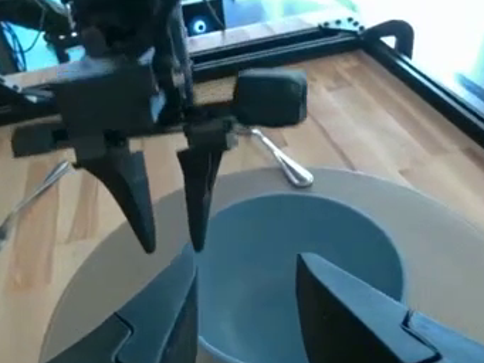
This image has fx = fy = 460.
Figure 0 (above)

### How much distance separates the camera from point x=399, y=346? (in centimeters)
6.5

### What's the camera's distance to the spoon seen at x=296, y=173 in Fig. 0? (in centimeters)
48.6

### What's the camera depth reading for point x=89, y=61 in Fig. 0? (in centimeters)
24.5

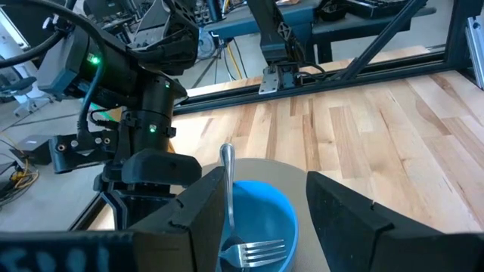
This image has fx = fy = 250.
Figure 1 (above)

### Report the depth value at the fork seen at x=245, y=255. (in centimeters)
28.4

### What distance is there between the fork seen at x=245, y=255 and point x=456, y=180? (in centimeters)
29.6

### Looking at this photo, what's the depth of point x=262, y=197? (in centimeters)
32.4

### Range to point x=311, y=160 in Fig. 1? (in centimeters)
42.8

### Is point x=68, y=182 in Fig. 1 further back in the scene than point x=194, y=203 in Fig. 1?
yep

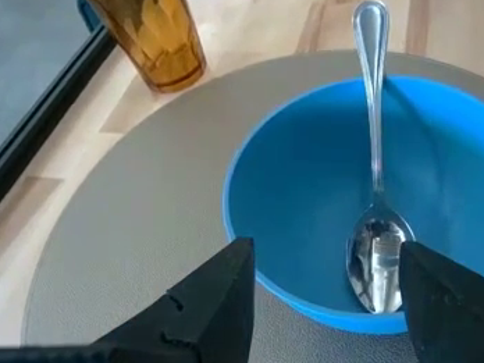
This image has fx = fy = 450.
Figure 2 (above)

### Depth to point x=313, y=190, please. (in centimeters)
28.0

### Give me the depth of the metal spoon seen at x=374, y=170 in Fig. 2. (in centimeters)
24.9

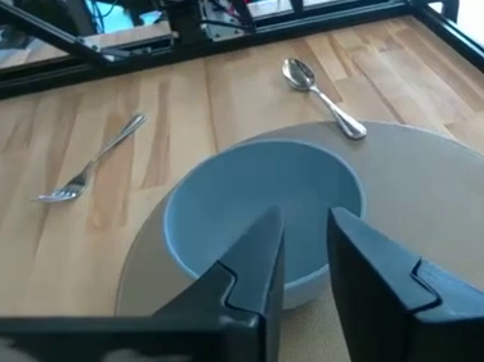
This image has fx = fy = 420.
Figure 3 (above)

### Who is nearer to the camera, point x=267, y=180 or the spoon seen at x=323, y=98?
point x=267, y=180

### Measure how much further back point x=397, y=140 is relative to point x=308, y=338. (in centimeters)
13.8

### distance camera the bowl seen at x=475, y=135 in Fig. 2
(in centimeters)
23.0

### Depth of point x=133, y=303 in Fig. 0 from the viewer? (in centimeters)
7.7

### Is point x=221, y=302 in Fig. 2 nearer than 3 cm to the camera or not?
nope

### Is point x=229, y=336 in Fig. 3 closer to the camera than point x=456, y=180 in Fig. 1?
yep

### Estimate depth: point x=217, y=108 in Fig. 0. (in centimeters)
28.6

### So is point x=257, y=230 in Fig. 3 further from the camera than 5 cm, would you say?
yep

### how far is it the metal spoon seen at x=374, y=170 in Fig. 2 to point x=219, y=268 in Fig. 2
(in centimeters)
18.2

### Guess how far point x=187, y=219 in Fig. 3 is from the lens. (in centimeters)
33.5

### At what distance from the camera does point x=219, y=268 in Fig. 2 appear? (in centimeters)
8.8

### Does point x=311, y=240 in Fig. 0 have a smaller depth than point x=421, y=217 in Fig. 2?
nope

